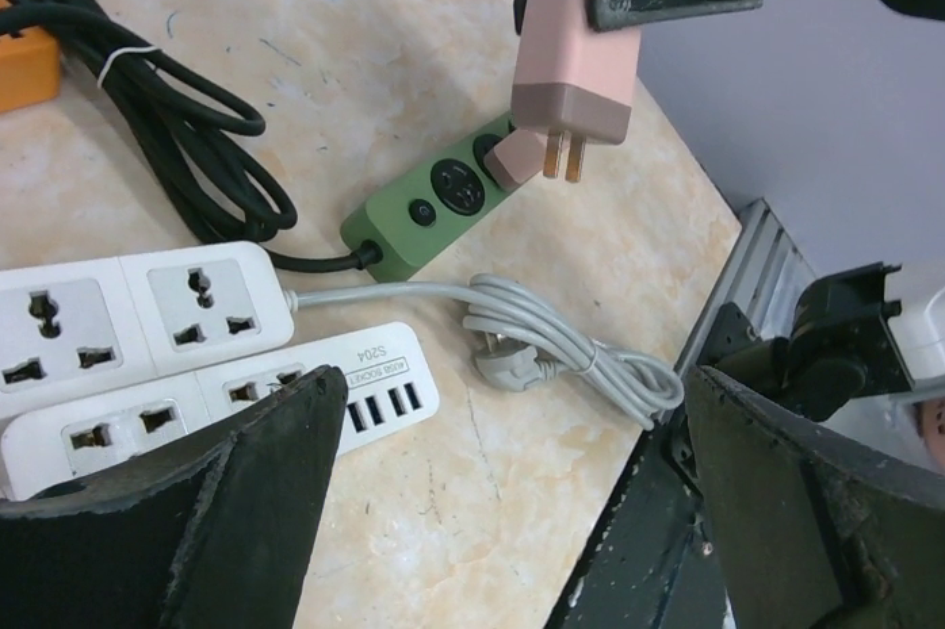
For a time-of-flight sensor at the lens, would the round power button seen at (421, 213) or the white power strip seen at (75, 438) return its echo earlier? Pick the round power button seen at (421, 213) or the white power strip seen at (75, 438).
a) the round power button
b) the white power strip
b)

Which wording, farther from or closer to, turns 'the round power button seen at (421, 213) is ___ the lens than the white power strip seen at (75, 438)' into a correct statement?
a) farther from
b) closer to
a)

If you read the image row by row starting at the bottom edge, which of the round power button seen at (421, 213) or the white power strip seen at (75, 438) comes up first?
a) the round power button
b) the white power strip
b)

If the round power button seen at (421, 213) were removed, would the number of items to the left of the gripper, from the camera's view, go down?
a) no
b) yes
b)

